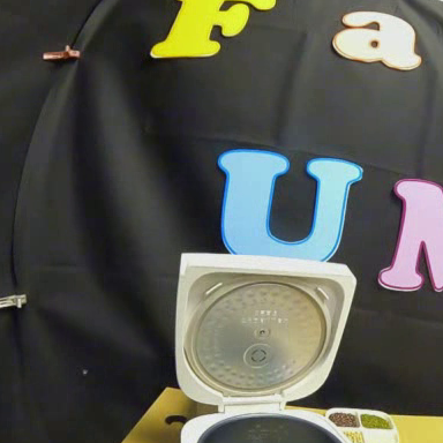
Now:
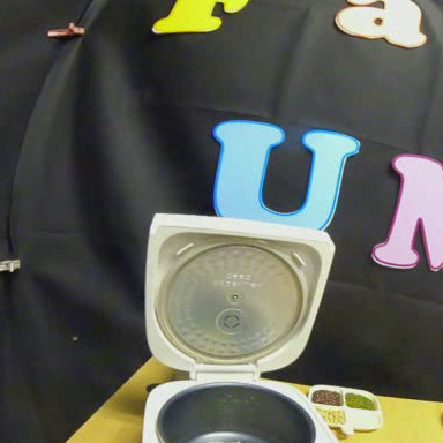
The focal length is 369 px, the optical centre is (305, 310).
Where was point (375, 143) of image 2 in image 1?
[377, 169]
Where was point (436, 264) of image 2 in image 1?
[440, 285]
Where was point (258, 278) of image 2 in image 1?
[284, 313]
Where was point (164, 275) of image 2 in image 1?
[193, 314]
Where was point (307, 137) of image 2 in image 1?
[311, 165]
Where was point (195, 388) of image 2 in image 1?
[226, 420]
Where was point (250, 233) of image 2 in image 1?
[276, 271]
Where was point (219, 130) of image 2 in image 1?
[224, 160]
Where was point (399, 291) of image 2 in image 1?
[405, 313]
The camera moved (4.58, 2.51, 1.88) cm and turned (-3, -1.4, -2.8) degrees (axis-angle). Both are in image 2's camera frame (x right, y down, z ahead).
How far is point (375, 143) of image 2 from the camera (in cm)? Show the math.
Same point in image 1: (377, 169)
Lens distortion: too large to triangulate
Estimated depth ≈ 75.2 cm
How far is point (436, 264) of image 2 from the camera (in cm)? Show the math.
Same point in image 1: (440, 285)
Lens distortion: too large to triangulate
Estimated depth ≈ 84.3 cm
